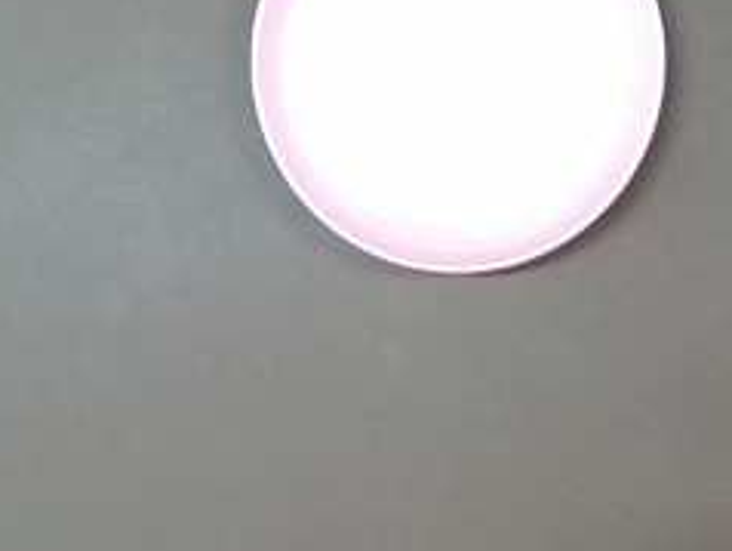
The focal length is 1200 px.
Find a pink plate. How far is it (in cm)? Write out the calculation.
Location: (459, 47)
Edge pixels: (253, 61), (662, 61)
Size in pixels = 662 − 253 = 409 px
Physical size ≈ 19.7 cm
Distance from the camera = focal length × physical size / size in pixels = 1200 × 19.7 / 409 = 57.8 cm
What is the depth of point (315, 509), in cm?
61.7
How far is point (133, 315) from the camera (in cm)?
60.9
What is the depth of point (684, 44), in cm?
58.3
